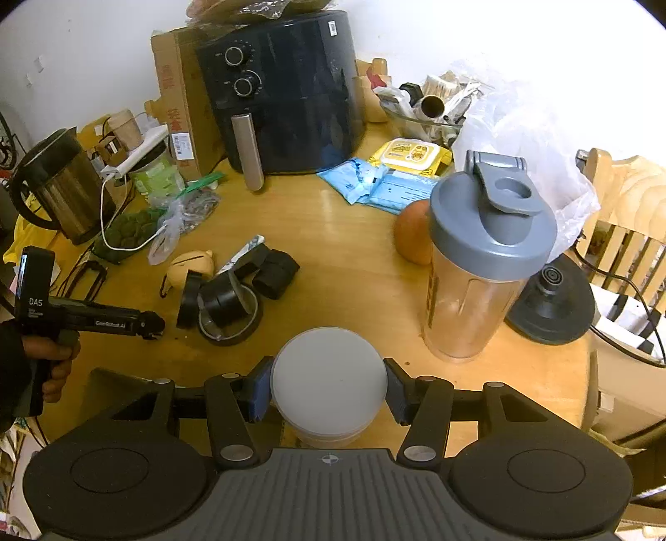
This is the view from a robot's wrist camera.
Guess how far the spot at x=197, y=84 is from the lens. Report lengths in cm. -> approx. 43.5 cm
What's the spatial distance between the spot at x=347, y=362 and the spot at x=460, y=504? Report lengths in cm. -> approx. 8.6 cm
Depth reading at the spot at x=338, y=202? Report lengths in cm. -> approx. 47.3 cm
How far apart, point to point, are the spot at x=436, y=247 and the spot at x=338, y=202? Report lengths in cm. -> approx. 29.2 cm
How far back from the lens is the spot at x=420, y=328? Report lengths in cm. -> approx. 32.5 cm
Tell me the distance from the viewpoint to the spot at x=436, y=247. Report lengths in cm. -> approx. 20.7 cm
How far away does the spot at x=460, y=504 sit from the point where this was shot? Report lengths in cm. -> approx. 4.2 cm
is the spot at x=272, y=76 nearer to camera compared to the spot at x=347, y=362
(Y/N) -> N
